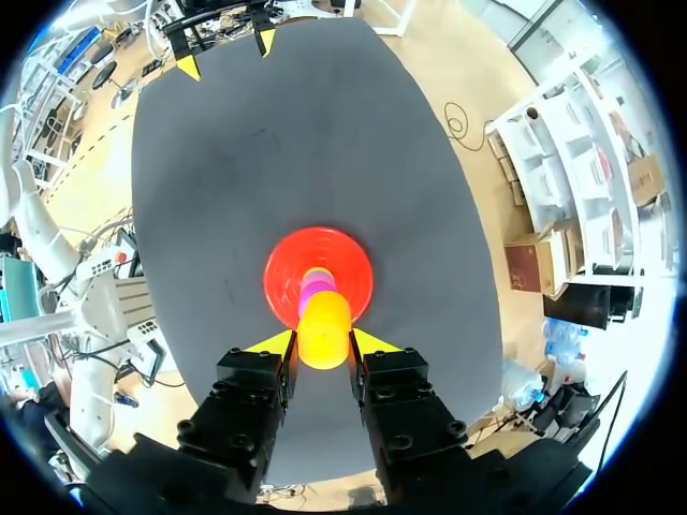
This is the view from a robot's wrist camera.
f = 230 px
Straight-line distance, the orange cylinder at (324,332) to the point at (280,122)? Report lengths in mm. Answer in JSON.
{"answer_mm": 385}
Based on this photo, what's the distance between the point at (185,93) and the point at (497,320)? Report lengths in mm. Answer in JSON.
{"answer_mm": 881}
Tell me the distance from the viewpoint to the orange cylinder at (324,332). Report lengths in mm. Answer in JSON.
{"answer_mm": 123}
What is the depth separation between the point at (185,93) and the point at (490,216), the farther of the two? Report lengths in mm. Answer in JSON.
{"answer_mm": 774}
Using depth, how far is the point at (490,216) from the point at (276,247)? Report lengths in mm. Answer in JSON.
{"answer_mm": 1332}
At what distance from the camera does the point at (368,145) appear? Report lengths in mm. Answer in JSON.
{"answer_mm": 372}
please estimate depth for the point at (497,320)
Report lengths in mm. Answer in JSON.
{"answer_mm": 378}
